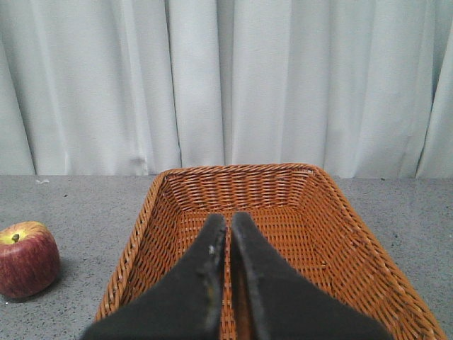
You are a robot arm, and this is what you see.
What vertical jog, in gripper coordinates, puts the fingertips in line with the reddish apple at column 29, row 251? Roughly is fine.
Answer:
5 inches down
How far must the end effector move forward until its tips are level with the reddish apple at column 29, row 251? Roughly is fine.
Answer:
8 inches
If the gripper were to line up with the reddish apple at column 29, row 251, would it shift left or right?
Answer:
left
